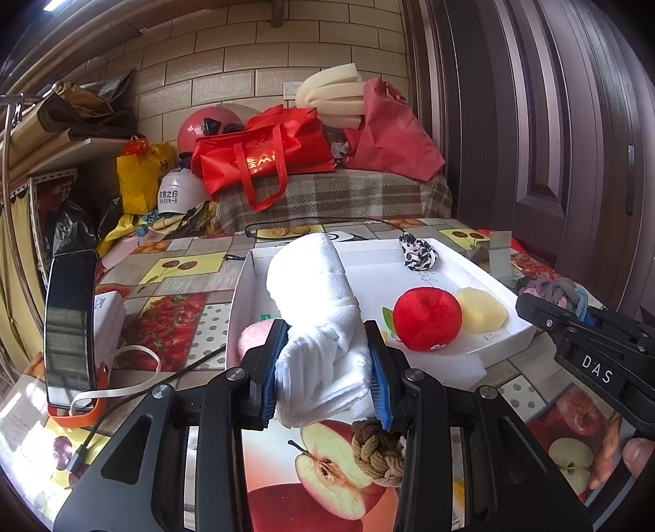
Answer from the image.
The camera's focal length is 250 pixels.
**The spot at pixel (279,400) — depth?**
7.6 centimetres

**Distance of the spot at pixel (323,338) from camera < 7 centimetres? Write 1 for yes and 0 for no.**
0

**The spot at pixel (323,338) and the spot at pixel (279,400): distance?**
2.7 centimetres

